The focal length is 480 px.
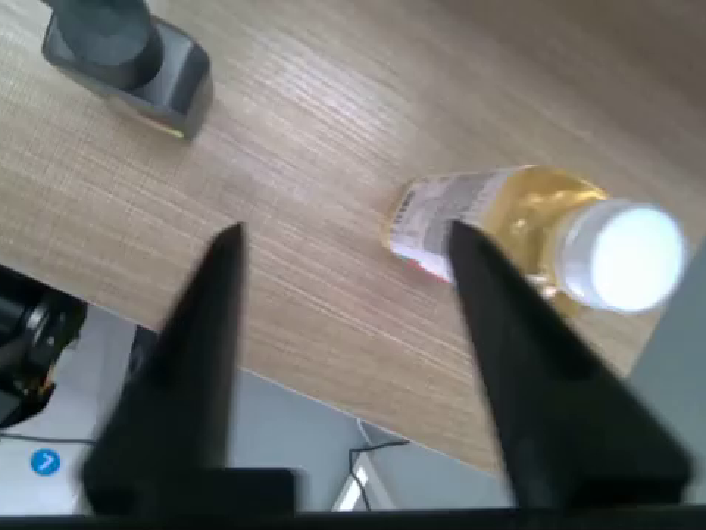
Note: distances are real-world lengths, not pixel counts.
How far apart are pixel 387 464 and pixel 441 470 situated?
0.155m

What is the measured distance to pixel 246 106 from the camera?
306mm

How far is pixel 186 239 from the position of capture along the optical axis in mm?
305

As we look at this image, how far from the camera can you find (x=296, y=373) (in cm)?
33.8

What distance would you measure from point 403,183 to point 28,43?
250 millimetres

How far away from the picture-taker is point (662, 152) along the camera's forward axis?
0.395 metres

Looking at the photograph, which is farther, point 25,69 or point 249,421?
point 249,421

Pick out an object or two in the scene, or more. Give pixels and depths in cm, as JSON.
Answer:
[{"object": "yellow bottle", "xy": [549, 206], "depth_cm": 19.6}]

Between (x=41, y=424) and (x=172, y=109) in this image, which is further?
(x=41, y=424)

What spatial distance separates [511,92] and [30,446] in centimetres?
87.5

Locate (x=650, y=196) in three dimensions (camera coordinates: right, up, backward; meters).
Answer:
(0.230, 0.053, -0.397)

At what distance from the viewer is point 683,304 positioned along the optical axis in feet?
4.554

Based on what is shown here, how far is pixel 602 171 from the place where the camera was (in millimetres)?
383

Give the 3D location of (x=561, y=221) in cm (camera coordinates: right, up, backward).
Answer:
(7.7, 1.6, -18.7)

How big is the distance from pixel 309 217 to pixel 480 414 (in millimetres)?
200

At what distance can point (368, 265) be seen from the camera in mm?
341

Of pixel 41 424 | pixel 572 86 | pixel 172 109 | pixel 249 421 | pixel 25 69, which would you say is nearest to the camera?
pixel 172 109

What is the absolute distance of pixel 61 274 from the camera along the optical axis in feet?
0.944
